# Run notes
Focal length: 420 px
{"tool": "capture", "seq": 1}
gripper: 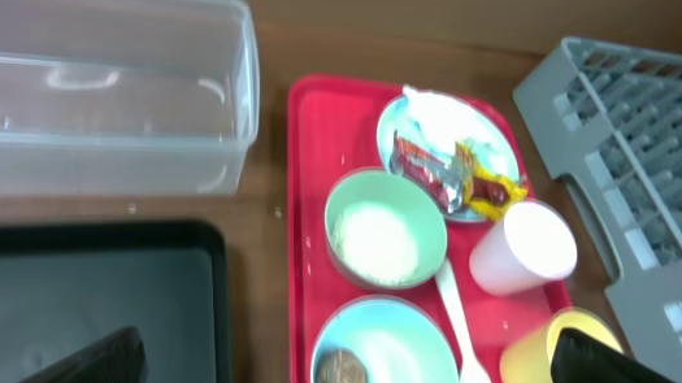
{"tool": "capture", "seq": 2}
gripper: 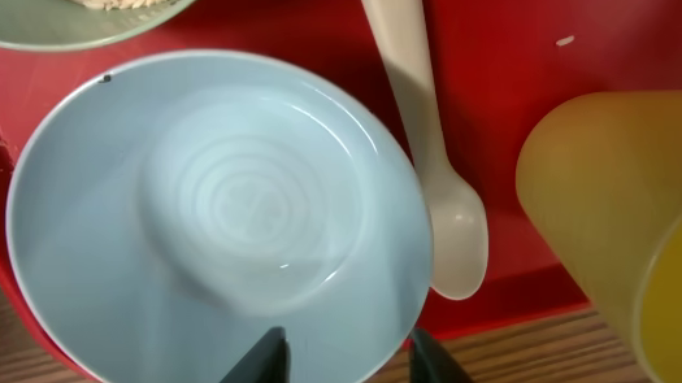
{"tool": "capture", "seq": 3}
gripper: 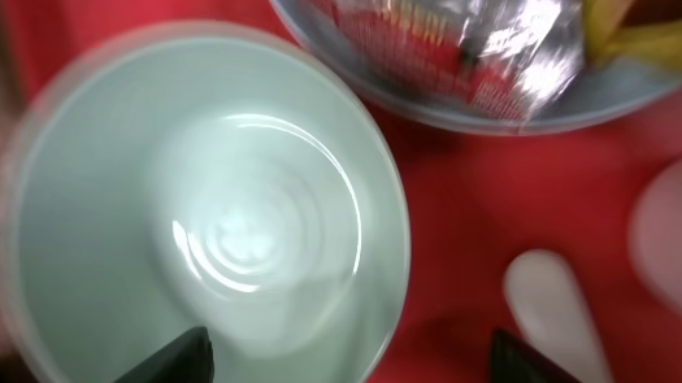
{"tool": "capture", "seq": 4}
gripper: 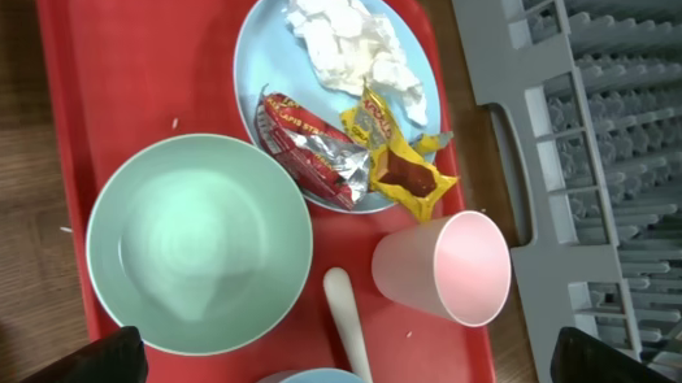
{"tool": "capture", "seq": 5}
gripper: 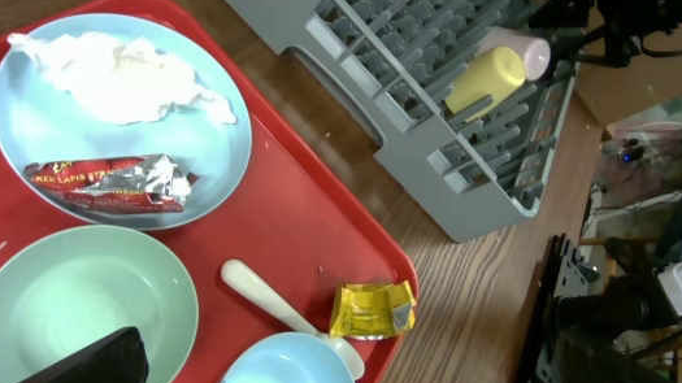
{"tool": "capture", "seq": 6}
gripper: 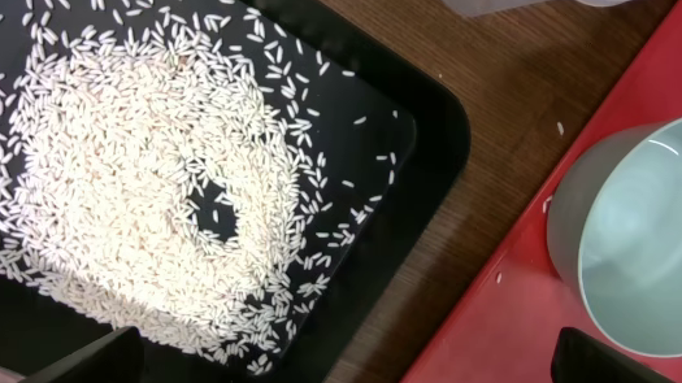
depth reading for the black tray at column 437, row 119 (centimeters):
19
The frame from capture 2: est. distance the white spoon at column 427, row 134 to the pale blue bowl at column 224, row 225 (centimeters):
9
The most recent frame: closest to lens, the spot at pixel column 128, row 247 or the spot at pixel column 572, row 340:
spot at pixel column 572, row 340
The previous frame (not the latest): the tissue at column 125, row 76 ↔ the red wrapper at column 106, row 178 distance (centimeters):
9
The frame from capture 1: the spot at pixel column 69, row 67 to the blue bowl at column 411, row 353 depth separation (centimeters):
7
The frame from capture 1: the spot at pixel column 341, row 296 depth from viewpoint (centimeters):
38
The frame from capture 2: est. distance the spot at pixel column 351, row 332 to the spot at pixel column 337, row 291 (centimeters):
2
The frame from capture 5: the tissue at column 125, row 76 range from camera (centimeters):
32
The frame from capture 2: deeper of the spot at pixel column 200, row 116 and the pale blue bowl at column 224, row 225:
pale blue bowl at column 224, row 225
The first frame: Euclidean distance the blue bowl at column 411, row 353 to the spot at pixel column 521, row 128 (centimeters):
37
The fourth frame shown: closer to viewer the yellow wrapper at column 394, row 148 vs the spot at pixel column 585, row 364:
spot at pixel column 585, row 364
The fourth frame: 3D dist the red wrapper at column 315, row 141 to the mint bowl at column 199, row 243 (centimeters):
10
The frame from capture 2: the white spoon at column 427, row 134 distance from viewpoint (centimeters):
15
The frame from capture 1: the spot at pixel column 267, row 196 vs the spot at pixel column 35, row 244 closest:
spot at pixel column 35, row 244
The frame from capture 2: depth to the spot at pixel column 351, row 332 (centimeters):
15
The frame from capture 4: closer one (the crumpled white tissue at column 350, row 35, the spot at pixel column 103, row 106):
spot at pixel column 103, row 106
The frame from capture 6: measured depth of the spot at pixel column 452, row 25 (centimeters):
20
